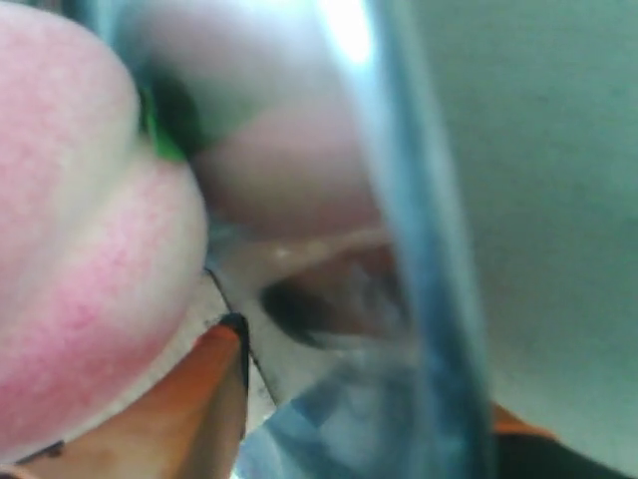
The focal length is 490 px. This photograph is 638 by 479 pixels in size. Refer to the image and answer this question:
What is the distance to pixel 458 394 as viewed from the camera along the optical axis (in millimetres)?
82

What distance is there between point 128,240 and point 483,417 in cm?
6.4

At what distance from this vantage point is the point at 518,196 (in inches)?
3.29

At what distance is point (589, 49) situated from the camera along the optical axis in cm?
6.7

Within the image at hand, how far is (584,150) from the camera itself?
0.07m

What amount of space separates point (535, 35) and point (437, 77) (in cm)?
1.7

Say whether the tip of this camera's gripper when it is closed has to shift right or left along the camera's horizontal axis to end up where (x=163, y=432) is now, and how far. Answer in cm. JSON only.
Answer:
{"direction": "left", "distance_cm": 2.1}

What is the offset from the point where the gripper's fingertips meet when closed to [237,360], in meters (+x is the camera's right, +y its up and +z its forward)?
(-0.015, 0.004, -0.022)

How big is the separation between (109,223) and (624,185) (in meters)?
0.08

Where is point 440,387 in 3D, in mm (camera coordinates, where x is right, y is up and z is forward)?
(21, -29, 85)

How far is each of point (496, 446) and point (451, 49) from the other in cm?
5.9

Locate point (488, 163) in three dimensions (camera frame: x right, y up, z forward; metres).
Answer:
(0.029, 0.010, 0.084)

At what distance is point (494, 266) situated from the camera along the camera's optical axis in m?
0.09

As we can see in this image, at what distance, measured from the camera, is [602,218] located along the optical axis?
75 mm

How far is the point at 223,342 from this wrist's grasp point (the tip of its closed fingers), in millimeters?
29

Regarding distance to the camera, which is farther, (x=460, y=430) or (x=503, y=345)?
(x=503, y=345)

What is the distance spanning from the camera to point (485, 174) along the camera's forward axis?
8.6 centimetres

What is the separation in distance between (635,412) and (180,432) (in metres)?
0.08

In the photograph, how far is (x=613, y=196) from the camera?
73 mm

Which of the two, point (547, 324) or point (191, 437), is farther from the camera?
point (547, 324)

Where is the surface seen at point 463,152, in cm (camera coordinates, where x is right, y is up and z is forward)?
(2.6, 1.2, 8.7)

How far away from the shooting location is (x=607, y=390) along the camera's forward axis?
0.287 ft

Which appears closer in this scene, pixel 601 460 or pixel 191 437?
pixel 191 437
